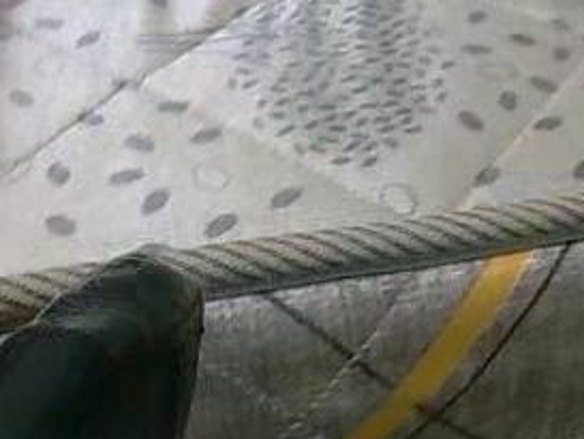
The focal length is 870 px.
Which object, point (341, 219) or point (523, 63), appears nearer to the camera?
point (341, 219)

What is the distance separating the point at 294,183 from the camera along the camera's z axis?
0.747 ft

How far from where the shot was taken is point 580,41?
0.270m

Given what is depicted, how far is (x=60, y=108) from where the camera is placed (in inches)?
9.80

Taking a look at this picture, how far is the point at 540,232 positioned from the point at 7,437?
174mm

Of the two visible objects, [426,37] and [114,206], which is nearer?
[114,206]

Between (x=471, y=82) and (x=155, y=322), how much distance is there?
0.189 metres

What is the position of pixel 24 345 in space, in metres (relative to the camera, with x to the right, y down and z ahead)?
(-0.021, 0.010, 0.074)

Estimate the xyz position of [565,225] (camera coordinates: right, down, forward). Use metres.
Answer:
(0.071, 0.002, 0.217)

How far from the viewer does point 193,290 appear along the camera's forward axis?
10.4 centimetres

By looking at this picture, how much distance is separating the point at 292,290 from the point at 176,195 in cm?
4.0

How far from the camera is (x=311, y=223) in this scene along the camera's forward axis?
0.218 metres

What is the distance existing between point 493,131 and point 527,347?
0.207 feet

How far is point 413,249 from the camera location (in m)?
0.213

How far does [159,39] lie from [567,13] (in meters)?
0.131

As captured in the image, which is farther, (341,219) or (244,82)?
(244,82)

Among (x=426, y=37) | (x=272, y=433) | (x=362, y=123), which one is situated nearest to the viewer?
(x=272, y=433)

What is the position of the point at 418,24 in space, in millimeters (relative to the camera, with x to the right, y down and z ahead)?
(41, -62, 277)

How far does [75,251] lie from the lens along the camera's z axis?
213mm

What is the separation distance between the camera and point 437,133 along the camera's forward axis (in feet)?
0.790

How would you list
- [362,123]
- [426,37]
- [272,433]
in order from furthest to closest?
1. [426,37]
2. [362,123]
3. [272,433]

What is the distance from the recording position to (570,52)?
267mm

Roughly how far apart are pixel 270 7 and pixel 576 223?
0.124m
